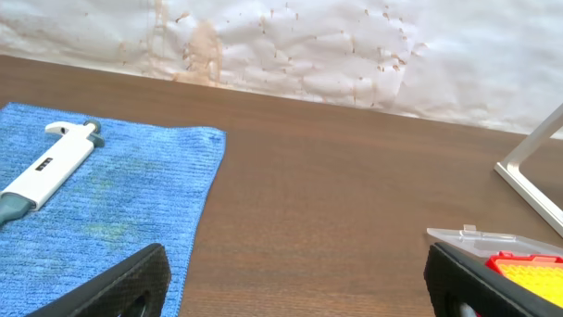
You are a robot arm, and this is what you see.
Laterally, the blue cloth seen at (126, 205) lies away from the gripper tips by 18 cm left.
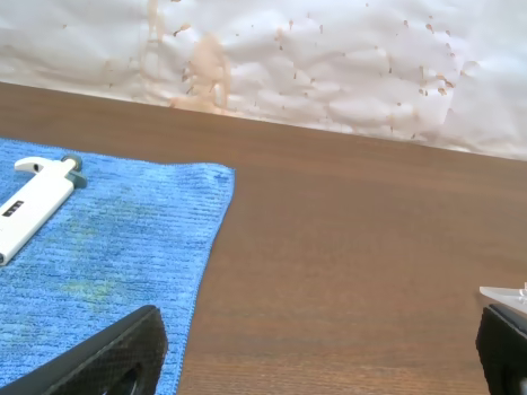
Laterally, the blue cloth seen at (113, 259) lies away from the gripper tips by 18 cm left.
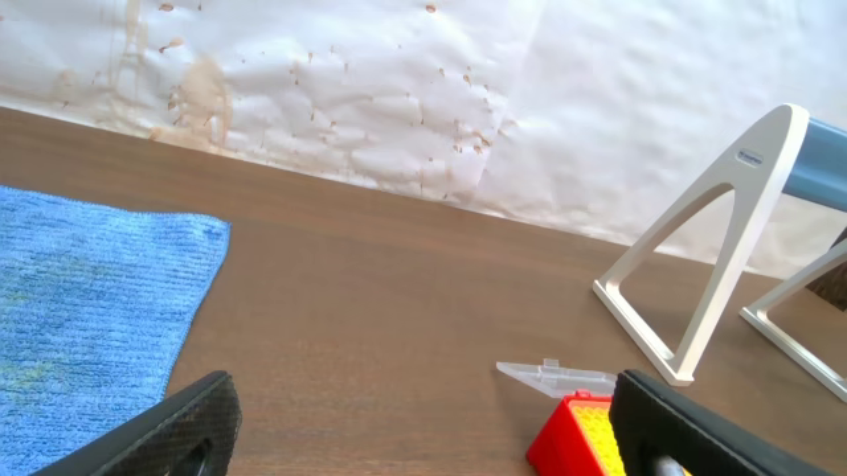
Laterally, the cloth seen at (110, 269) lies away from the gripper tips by 25 cm left.
